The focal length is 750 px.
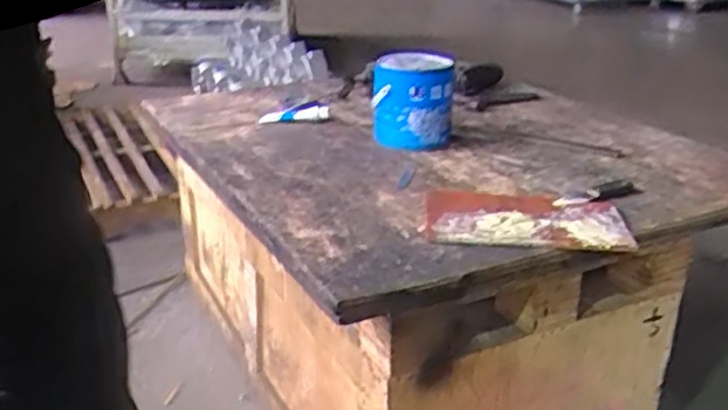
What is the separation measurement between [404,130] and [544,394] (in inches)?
22.74

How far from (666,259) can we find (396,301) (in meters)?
0.532

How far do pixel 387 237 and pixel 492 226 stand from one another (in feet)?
0.541

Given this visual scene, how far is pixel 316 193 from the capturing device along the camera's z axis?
4.153 ft

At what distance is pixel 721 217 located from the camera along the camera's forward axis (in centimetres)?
130.4

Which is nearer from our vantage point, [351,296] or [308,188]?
[351,296]

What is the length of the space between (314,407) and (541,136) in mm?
800

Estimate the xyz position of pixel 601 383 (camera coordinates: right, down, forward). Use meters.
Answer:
(0.414, 0.312, 1.308)

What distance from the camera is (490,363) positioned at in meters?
1.111

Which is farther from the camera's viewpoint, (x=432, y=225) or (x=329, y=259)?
(x=432, y=225)

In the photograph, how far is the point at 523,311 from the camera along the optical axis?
1162 millimetres

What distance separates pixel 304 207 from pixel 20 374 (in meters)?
0.814

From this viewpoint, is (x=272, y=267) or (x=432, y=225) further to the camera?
(x=272, y=267)

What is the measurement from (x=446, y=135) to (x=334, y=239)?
529 millimetres

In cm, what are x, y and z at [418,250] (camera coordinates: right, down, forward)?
(7.9, 6.6, 108.9)

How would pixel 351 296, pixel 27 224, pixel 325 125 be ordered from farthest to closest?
pixel 325 125 > pixel 351 296 > pixel 27 224

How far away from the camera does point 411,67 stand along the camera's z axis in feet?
4.978

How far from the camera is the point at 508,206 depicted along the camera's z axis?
1.246 m

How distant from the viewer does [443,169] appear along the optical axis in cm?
140.9

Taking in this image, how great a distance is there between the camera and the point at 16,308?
404 mm

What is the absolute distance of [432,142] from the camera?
153.2 cm

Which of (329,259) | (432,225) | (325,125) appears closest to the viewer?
(329,259)

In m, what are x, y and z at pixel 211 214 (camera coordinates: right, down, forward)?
(-0.349, 0.023, 1.709)
